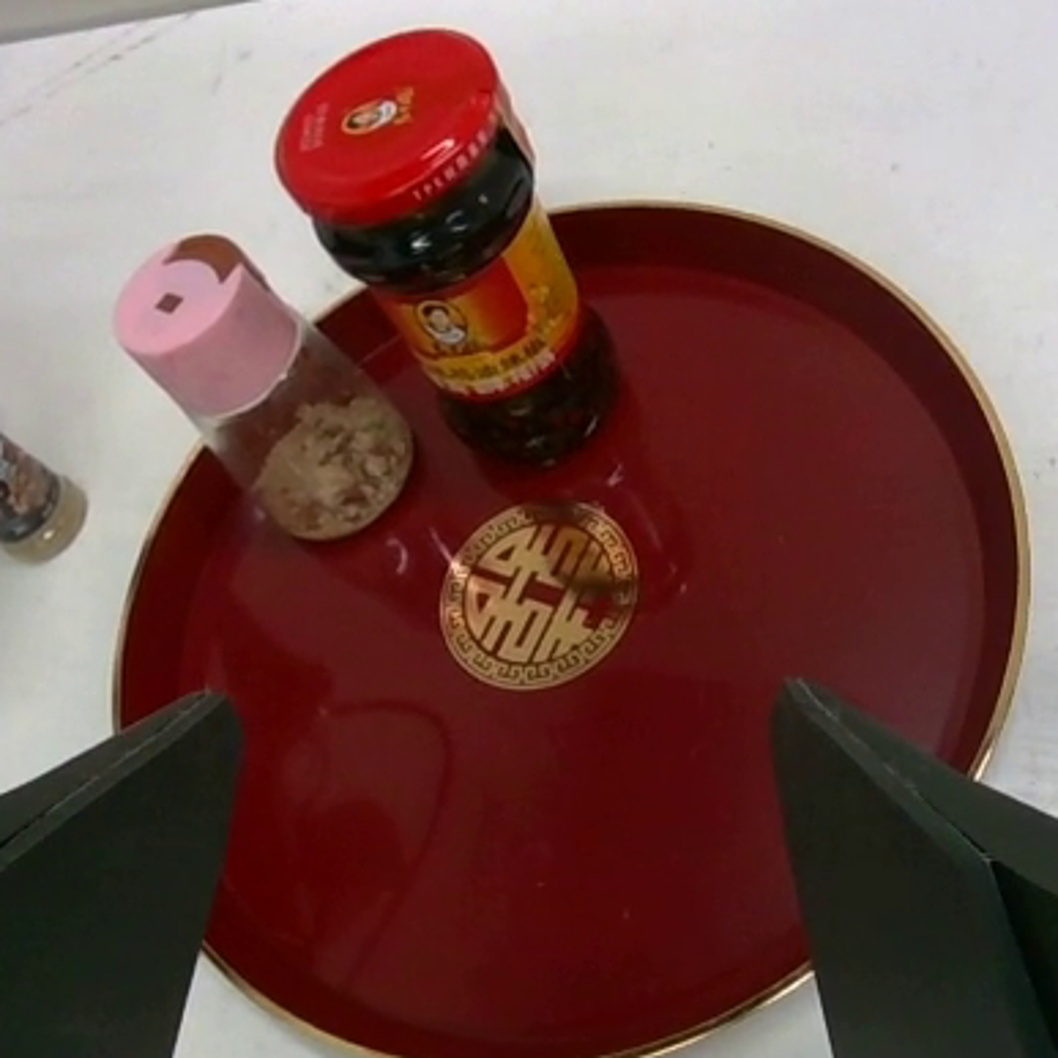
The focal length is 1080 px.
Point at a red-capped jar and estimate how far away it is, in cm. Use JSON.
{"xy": [438, 222], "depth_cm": 28.3}
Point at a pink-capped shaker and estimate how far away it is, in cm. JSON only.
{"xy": [247, 373], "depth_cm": 33.0}
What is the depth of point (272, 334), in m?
0.333
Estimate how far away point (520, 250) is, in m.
0.308
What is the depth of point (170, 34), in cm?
61.5
